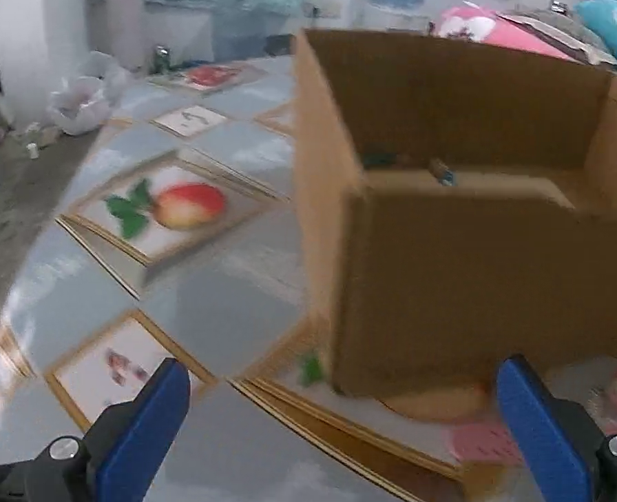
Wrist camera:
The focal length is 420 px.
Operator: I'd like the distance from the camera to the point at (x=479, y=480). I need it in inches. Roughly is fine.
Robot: 6 in
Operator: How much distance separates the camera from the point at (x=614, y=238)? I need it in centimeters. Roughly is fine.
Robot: 12 cm
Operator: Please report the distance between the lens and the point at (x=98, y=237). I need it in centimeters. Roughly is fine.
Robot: 25 cm
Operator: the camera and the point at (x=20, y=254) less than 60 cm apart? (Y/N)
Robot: N
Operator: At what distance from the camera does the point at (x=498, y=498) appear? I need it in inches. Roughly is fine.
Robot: 6 in
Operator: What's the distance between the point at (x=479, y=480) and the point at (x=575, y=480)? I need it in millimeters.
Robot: 103 mm
